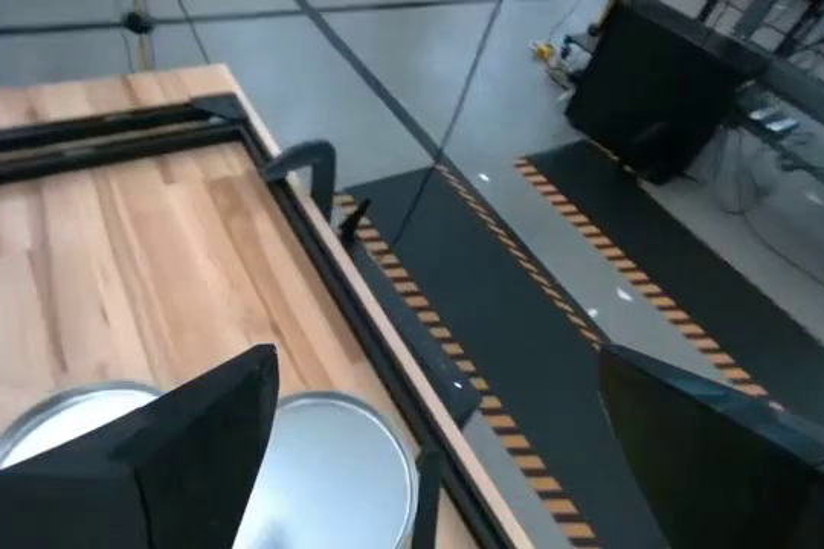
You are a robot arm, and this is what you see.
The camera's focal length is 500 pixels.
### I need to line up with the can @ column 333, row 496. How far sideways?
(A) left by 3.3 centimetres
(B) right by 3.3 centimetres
A

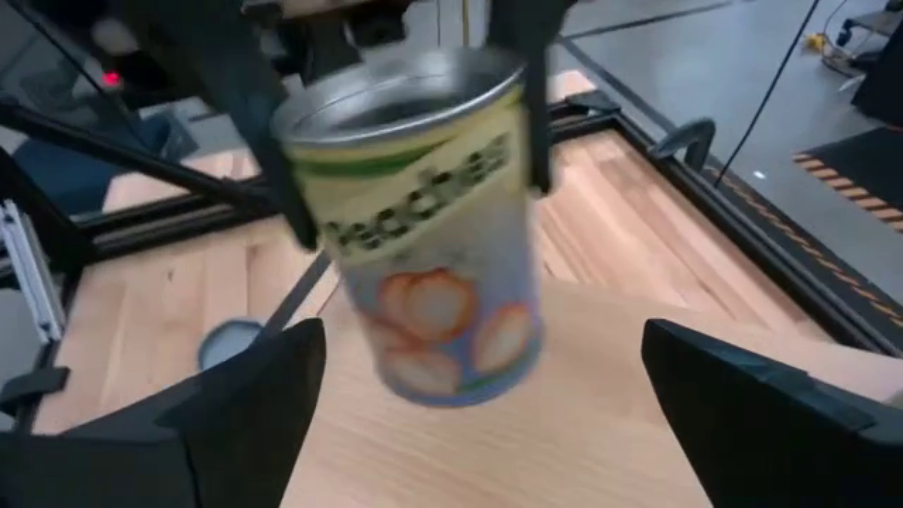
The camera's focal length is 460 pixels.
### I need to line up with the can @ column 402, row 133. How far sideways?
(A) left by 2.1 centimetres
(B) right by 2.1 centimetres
A

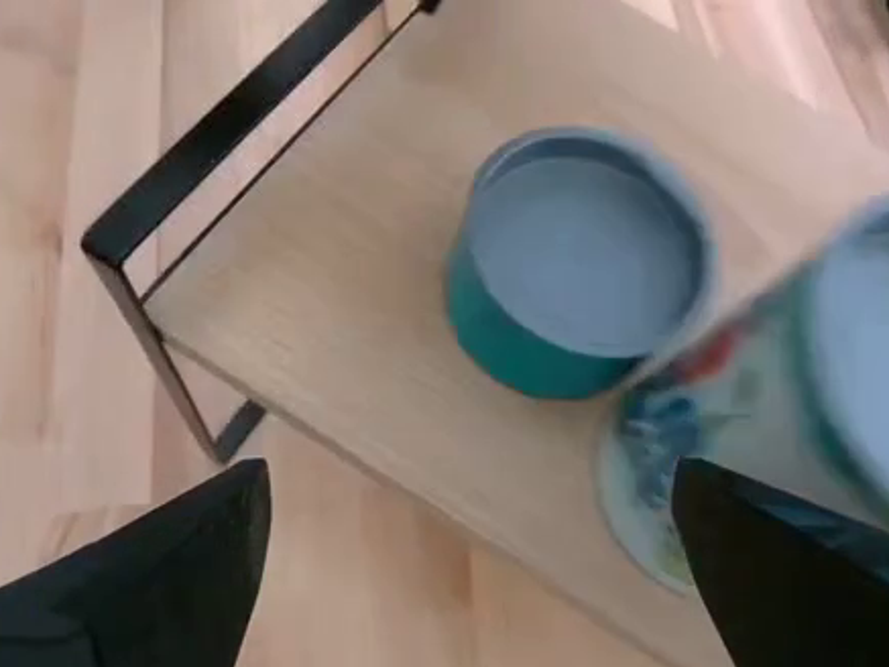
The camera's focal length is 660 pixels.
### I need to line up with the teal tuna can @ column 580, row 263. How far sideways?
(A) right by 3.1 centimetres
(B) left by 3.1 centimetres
A

